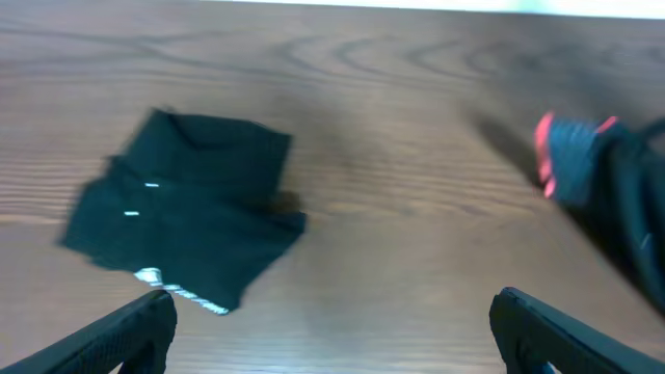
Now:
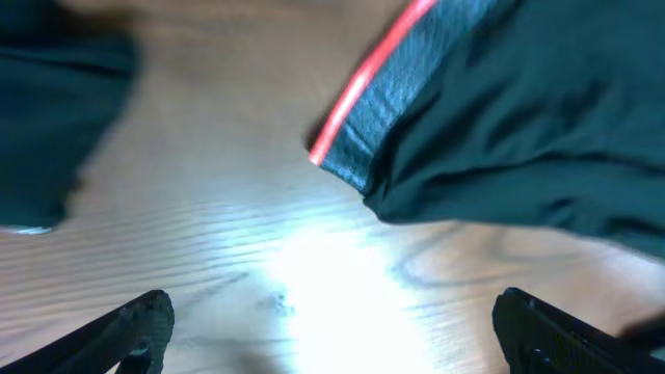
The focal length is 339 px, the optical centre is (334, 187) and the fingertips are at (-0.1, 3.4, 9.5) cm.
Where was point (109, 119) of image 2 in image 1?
[279, 253]
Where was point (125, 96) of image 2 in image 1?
[292, 241]
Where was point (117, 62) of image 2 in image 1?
[296, 224]
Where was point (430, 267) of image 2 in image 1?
out of view
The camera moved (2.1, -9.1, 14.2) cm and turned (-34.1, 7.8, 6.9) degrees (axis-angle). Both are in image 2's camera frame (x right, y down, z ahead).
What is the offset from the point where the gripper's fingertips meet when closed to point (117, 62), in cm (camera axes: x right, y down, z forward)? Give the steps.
Same point in image 1: (296, 224)
Lens distortion: small
Without the rotation = (296, 224) rotated by (34.1, -7.8, -6.9) degrees = (231, 15)
Disparity in x = 231 - 117 = 114 px
Pixels from centre = 231 - 334 = -103 px
Depth = (focal length * move right - pixels from centre * move ahead) / disparity = (339 * 2.1 - (-103) * 14.2) / 114 = (711.9 - (-1462.6)) / 114 = 2174.5 / 114 = 19.1 cm
Right of the camera ~ -12.4 cm
Down from the camera ~ -7.1 cm
From the fingertips = (right, down, depth) - fingertips = (-12.4, -7.1, 19.1) - (-0.1, 3.4, 9.5) = (-12.3, -10.5, 9.6) cm
If I closed now, would that point be between the fingertips? no
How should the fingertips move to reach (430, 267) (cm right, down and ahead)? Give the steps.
Same point in image 1: out of view, so can't triangulate
Estimated depth ~ 31.0 cm
Right of the camera = (x - centre x) * depth / focal length = (430 - 334) * 31.0 / 339 = 8.8 cm
Down from the camera = (y - centre y) * depth / focal length = (267 - 187) * 31.0 / 339 = 7.3 cm
From the fingertips = (right, down, depth) - fingertips = (8.8, 7.3, 31.0) - (-0.1, 3.4, 9.5) = (8.9, 3.9, 21.5) cm
If I closed now, would that point be between the fingertips? no
